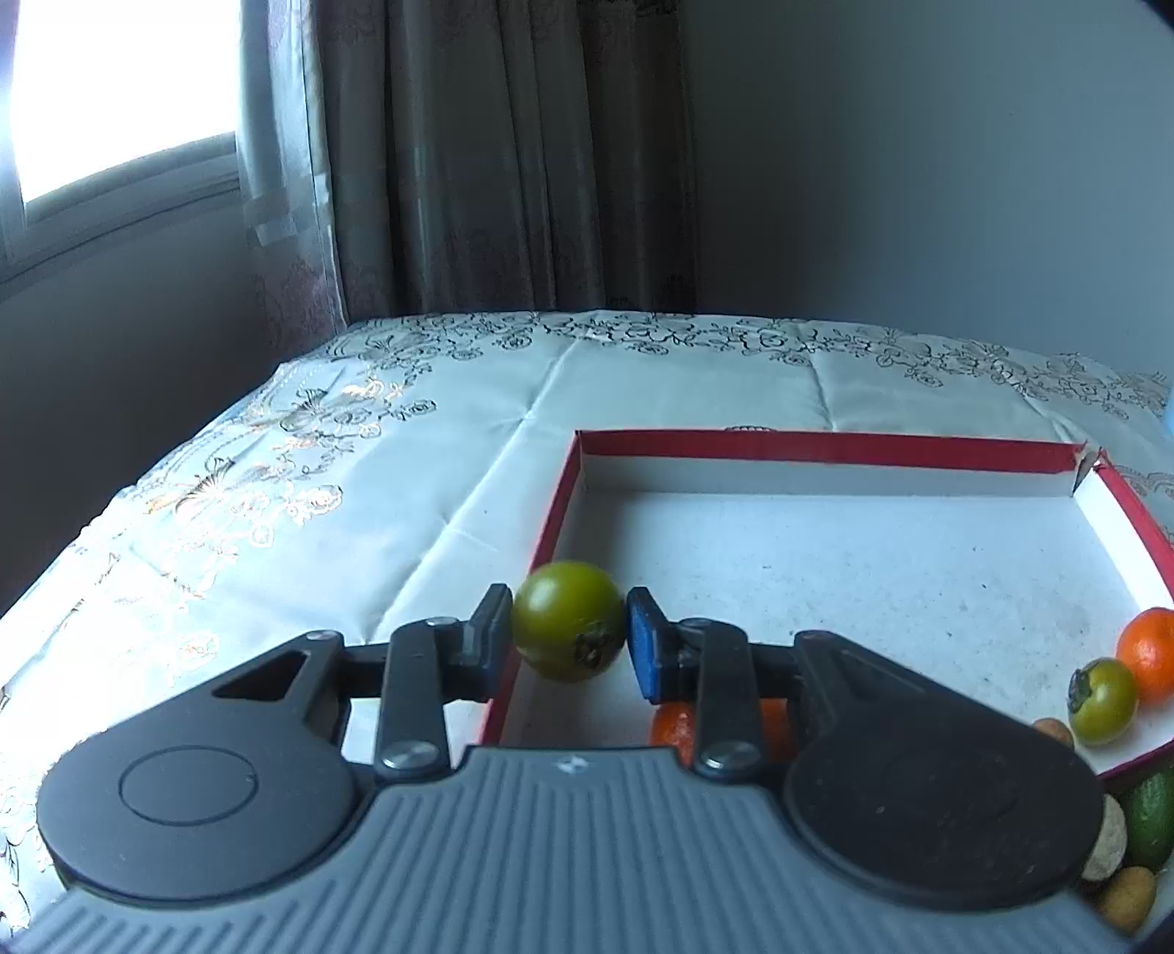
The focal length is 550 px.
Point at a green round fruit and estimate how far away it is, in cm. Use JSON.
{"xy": [569, 607], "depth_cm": 12.6}
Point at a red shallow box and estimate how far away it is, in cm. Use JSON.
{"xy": [992, 568], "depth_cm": 20.6}
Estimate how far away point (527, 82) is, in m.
0.672
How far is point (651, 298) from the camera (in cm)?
118.6
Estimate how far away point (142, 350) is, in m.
0.564
